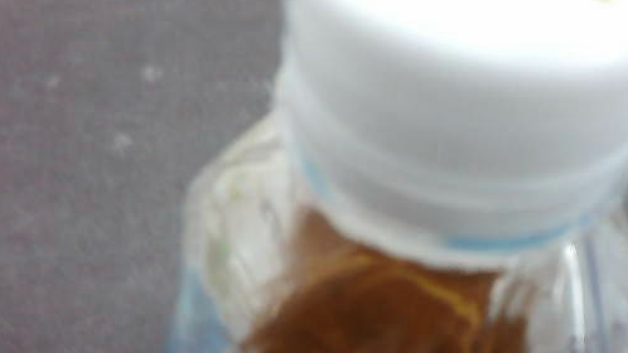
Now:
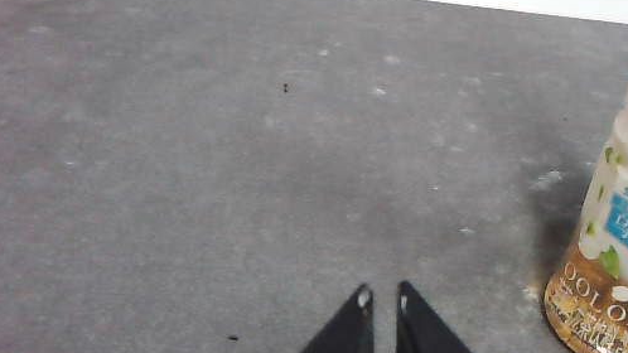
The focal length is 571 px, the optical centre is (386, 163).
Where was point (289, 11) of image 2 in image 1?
[18, 9]
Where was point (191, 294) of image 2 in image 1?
out of view
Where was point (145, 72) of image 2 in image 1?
out of view
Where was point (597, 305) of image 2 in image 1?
out of view
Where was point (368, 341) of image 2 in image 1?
on the gripper
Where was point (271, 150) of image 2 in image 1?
out of view
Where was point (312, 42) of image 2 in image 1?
[40, 63]
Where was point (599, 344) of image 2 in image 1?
out of view
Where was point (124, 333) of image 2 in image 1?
out of view
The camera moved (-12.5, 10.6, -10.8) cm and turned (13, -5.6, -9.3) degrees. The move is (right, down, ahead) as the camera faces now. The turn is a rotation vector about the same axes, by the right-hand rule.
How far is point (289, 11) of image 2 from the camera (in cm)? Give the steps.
Same point in image 1: (18, 9)
Lens distortion: small
Corrected for the turn = (18, 9) rotated by (-13, 5.6, 9.3) degrees = (122, 99)
Shift in x = 122 − 289 = -167 px
Pixels from centre = 122 − 386 = -264 px
Depth = (focal length × move right − pixels from centre × move ahead) / shift = (571 × (-12.5) − (-264) × (-10.8)) / (-167) = (-7137.5 − 2851.2) / (-167) = -9988.7 / (-167) = 59.8 cm
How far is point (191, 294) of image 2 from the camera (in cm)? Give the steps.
Same point in image 1: out of view, so can't triangulate
Depth ≈ 26.8 cm
